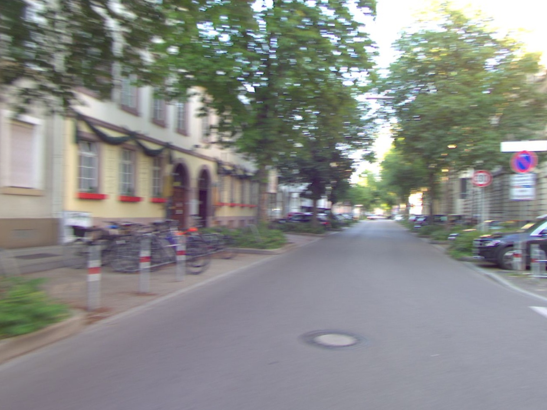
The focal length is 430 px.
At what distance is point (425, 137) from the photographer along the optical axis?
54.1ft

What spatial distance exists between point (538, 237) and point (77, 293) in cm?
1214

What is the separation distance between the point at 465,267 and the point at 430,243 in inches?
432

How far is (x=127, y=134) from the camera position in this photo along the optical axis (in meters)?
17.8

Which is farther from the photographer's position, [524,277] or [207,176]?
[207,176]

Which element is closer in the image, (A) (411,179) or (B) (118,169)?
(B) (118,169)

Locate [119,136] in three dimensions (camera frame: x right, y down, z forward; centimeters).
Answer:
(-607, -260, 1702)

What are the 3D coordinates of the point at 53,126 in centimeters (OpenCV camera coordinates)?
(-707, -243, 1387)

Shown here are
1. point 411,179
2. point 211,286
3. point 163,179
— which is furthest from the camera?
point 411,179

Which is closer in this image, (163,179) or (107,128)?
(107,128)

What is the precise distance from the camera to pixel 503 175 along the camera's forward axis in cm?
3449

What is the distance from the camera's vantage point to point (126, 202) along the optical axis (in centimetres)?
1786

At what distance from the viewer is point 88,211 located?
15018 mm

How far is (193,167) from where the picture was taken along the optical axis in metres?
24.2

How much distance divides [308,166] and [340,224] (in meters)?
17.1

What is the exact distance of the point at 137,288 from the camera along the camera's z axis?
8.03m

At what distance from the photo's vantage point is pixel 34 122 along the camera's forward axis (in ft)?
43.1

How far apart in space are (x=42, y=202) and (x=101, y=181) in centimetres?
306

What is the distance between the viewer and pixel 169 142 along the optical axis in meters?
21.2

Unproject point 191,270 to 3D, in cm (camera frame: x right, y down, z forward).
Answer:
(-191, 146, 997)

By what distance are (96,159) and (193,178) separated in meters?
8.36

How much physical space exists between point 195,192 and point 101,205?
8514 millimetres

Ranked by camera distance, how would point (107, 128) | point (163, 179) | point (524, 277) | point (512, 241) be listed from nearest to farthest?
point (524, 277) → point (512, 241) → point (107, 128) → point (163, 179)
